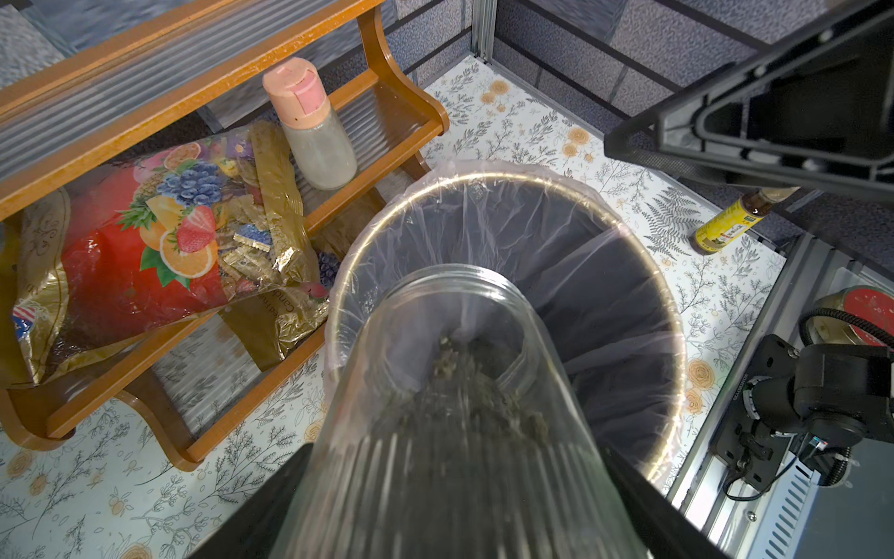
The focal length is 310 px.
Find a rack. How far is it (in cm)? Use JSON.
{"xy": [203, 47], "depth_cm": 25.4}
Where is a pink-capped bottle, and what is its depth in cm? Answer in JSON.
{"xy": [321, 146], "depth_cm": 32.6}
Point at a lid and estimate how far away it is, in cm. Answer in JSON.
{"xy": [293, 84], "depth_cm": 27.4}
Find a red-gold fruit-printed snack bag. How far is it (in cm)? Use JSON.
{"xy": [172, 234], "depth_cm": 27.8}
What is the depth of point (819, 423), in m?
0.33
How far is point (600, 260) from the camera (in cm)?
24.4
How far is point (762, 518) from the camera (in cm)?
37.8
